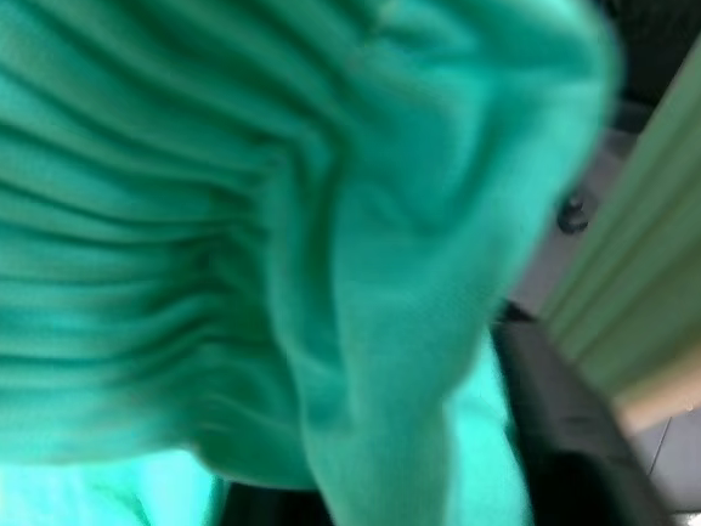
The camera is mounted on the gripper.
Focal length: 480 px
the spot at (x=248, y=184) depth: 7.4 centimeters
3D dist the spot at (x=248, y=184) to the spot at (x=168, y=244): 1.5 centimeters
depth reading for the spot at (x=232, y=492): 6.1 centimeters
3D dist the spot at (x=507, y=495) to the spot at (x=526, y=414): 1.1 centimeters
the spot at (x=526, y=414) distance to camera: 6.5 centimeters
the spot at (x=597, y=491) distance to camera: 6.1 centimeters
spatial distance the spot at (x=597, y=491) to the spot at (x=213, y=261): 6.2 centimeters
